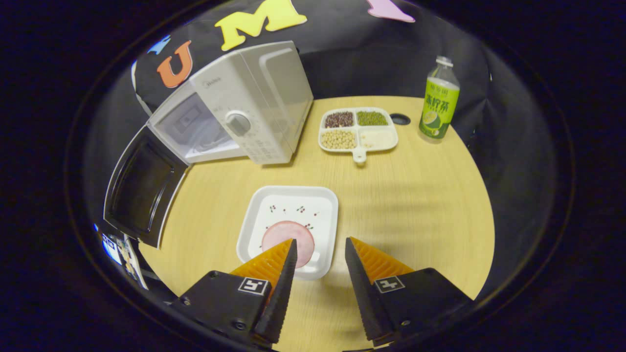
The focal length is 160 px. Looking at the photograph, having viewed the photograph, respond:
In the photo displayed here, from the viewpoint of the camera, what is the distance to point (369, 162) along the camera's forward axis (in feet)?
0.859

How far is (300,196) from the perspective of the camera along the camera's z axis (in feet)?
0.832

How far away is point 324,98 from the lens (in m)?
0.509

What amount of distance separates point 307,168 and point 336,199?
101 mm

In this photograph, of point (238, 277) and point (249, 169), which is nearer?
point (238, 277)

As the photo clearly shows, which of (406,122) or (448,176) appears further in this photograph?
(406,122)

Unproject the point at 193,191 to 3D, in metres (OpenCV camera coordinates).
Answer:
(-0.345, 0.039, 0.347)

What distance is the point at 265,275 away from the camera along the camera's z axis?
0.080 metres

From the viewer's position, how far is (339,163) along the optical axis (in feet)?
0.908

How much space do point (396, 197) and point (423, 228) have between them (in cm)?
6.9

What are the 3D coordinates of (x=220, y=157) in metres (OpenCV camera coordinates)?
(-0.251, -0.068, 0.357)

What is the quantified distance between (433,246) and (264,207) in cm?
28.0

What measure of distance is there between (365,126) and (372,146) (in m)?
0.063

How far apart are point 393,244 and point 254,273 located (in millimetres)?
178

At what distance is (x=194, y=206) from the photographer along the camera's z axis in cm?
31.5

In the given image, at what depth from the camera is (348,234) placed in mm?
202

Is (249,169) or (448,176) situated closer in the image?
(448,176)

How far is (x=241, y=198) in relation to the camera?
28.8cm

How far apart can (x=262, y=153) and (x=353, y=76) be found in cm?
43.9

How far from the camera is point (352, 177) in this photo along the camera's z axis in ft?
0.829

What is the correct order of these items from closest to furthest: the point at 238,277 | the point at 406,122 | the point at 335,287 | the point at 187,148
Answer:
the point at 238,277 → the point at 335,287 → the point at 406,122 → the point at 187,148

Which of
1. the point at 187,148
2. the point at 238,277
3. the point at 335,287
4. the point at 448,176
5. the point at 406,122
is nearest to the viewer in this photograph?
the point at 238,277

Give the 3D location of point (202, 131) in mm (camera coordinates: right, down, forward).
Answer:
(-369, -182, 393)
